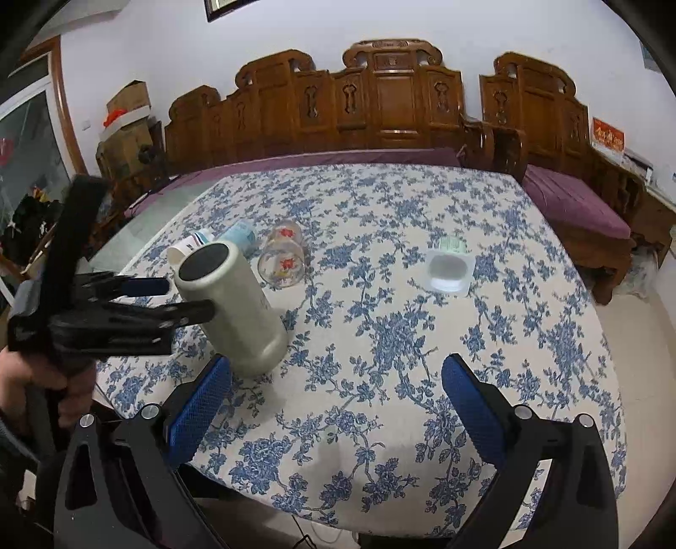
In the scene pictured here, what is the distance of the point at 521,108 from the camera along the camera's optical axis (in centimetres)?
85.3

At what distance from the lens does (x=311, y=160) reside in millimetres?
1180

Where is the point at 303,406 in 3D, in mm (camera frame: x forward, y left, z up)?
(241, 33, -122)

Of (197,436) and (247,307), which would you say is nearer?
(197,436)

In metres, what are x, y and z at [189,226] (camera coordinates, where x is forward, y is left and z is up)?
(0.592, 0.386, 0.151)

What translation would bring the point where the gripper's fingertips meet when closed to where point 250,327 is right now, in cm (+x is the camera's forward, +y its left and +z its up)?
(11.2, 8.4, -0.4)

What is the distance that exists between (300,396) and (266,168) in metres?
1.26

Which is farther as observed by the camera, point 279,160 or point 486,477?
point 279,160

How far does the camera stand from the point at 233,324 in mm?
225

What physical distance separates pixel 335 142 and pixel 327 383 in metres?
1.35

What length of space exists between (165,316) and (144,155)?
207.7 cm

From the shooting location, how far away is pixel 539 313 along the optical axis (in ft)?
0.88

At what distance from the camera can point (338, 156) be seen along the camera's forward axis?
1.17 m

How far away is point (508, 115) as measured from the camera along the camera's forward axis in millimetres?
908

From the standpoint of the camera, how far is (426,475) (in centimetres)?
17.3

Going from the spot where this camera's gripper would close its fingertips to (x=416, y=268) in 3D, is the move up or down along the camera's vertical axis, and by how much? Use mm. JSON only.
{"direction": "up", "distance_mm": 60}

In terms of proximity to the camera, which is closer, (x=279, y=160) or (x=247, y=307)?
(x=247, y=307)

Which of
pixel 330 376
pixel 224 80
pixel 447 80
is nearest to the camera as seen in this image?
pixel 330 376

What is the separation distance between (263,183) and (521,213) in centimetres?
69.6

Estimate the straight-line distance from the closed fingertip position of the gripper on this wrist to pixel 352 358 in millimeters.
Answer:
153

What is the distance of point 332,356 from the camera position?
28.0 centimetres

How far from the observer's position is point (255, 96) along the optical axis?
4.054ft

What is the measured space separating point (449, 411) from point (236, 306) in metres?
0.22

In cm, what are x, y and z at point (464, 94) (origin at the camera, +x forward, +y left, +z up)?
(95.4, -65.8, 98.0)

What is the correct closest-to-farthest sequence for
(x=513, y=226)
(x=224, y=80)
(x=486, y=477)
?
1. (x=486, y=477)
2. (x=513, y=226)
3. (x=224, y=80)

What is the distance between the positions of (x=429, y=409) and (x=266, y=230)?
1.410ft

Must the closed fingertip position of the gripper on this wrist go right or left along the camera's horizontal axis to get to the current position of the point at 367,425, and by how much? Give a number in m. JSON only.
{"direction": "right", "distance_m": 0.028}
